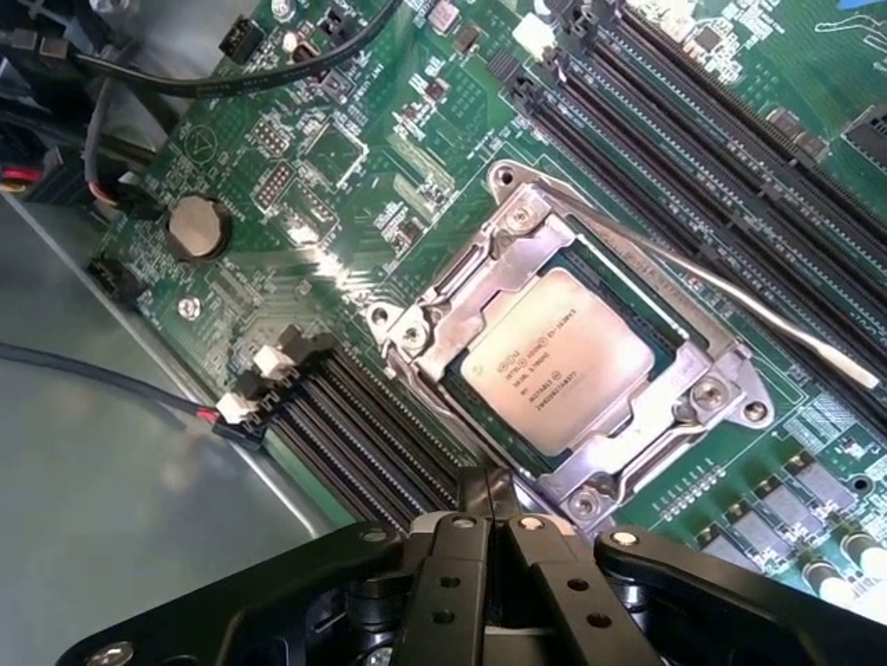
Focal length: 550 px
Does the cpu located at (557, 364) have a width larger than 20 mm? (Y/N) Y
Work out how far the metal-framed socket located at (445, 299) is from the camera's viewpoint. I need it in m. 0.159
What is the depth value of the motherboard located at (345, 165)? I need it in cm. 16.9
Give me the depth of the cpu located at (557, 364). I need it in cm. 15.0
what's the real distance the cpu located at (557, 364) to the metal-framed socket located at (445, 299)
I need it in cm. 3.7
